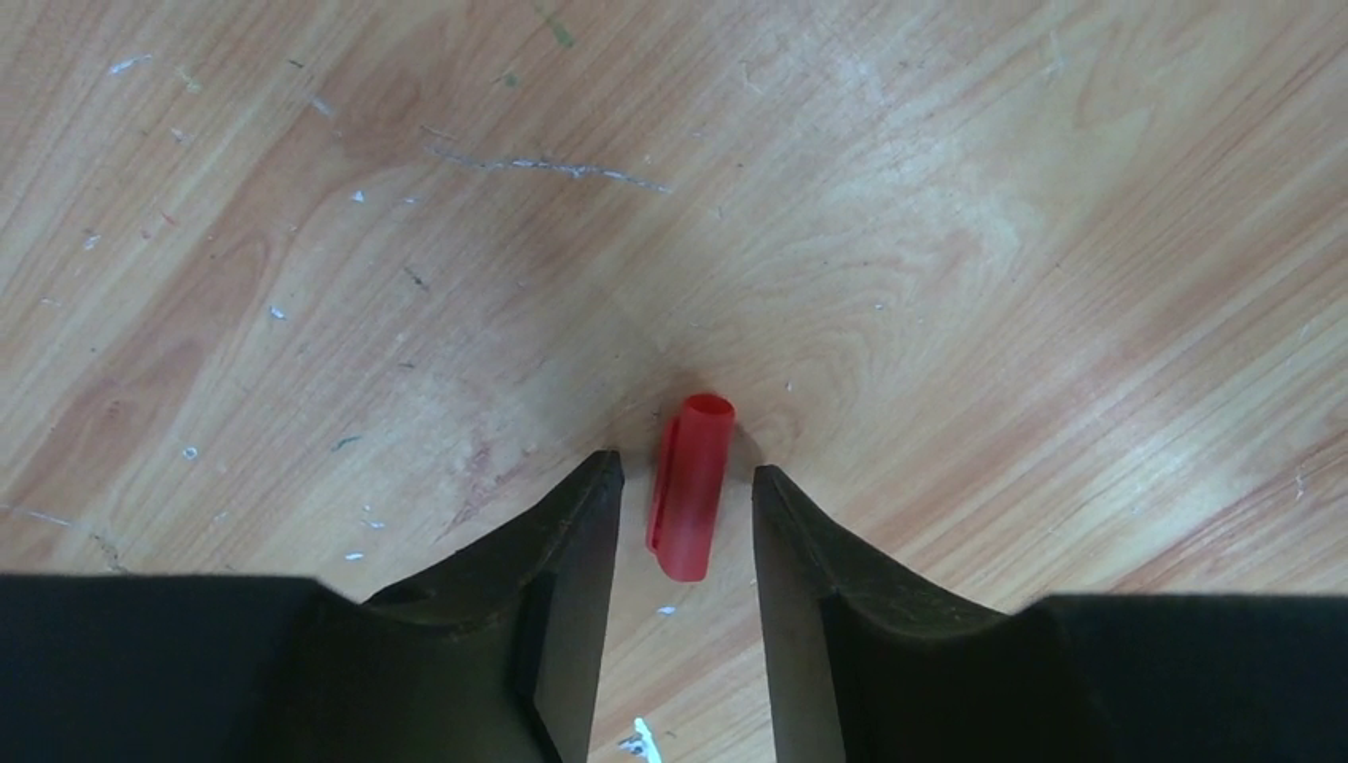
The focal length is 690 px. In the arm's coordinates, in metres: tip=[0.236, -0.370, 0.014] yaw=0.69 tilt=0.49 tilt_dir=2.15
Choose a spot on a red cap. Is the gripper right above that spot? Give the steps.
Red cap: at (695, 487)
Going straight down, the gripper lands at: (682, 473)
Error right in the picture: about 0.001 m
Error up in the picture: about 0.000 m
Picture right, in the arm's axes = (cos(yaw), sin(yaw)) = (cos(0.69), sin(0.69)) = (0.771, 0.637)
Picture up, in the arm's axes = (-sin(yaw), cos(yaw)) = (-0.637, 0.771)
Move = error right * picture right + error up * picture up = 0.001 * (0.771, 0.637) + 0.000 * (-0.637, 0.771) = (0.001, 0.001) m
New position = tip + move = (0.236, -0.370) + (0.001, 0.001) = (0.237, -0.369) m
Length of the move = sqrt(0.001^2 + 0.001^2) = 0.001 m
Lined up (within 0.02 m)? 0.001 < 0.02, so yes
